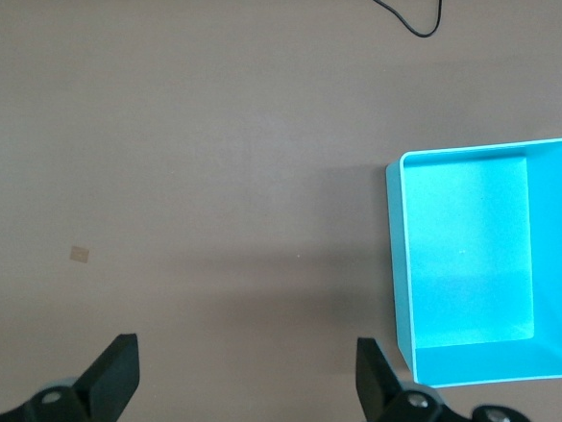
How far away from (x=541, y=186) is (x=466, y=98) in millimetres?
175

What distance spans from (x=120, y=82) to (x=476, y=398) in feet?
2.512

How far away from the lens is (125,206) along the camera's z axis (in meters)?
0.589

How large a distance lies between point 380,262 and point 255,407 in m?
0.313

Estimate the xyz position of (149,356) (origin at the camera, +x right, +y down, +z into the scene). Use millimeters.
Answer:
(-215, 237, 601)

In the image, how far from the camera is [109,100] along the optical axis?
1.904 ft

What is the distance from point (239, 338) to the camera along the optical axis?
600mm

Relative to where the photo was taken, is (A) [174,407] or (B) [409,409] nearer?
(B) [409,409]

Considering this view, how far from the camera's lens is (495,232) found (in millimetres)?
591

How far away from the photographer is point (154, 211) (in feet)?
1.934

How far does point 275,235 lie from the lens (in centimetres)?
59.2

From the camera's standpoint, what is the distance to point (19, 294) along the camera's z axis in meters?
0.596

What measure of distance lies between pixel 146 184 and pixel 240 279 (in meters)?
0.213

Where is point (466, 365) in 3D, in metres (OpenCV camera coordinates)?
(0.271, 0.226, 0.543)

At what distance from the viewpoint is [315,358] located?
602 millimetres

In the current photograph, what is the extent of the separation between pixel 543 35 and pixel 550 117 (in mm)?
128

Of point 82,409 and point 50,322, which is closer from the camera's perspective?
point 82,409

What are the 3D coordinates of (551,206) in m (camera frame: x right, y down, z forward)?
(0.395, -0.007, 0.544)

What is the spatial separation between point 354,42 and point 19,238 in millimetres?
619

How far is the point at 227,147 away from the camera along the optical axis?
1.918 feet
